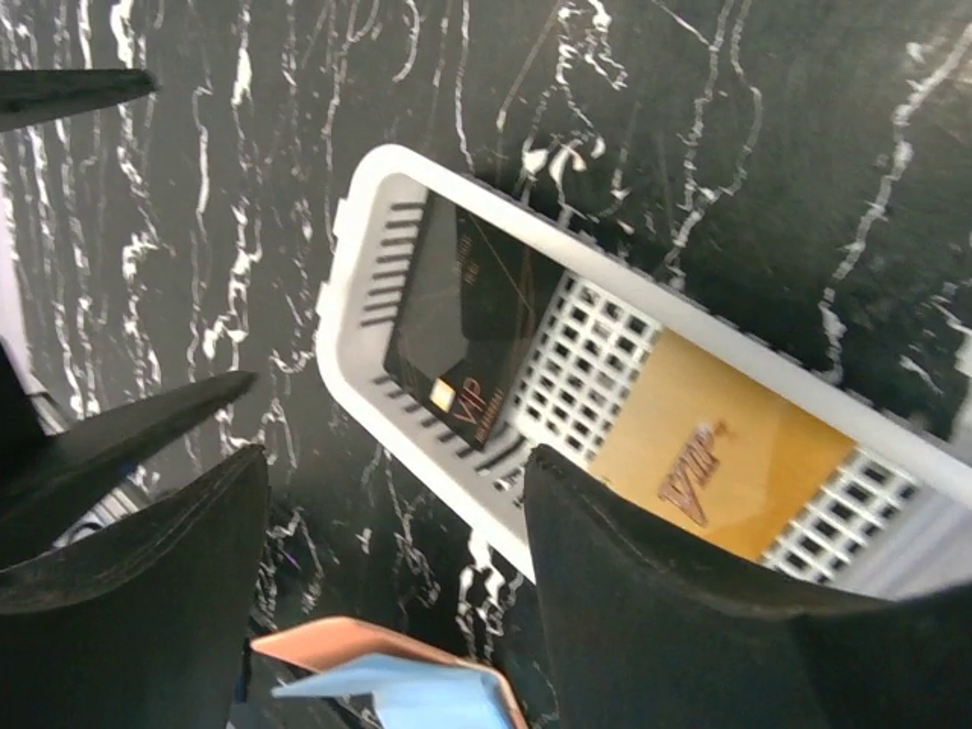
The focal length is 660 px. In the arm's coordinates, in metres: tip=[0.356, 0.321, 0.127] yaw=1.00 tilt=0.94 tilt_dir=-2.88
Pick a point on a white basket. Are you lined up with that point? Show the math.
White basket: at (570, 353)
Going straight down, the gripper lands at: (618, 362)
Error right in the picture ≈ -0.019 m
Error up in the picture ≈ 0.000 m
Picture right, in the arm's axes = (cos(yaw), sin(yaw)) = (cos(1.00), sin(1.00)) = (0.540, 0.841)
Picture up, in the arm's axes = (-sin(yaw), cos(yaw)) = (-0.841, 0.540)
Move = error right · picture right + error up · picture up = -0.019 · (0.540, 0.841) + 0.000 · (-0.841, 0.540) = (-0.010, -0.016) m
Target = tip + move = (0.356, 0.321) + (-0.010, -0.016) = (0.346, 0.305) m
Length of the move = √((-0.010)² + (-0.016)²) = 0.019 m
Lined up (within 0.02 m)? 0.019 < 0.02, so yes
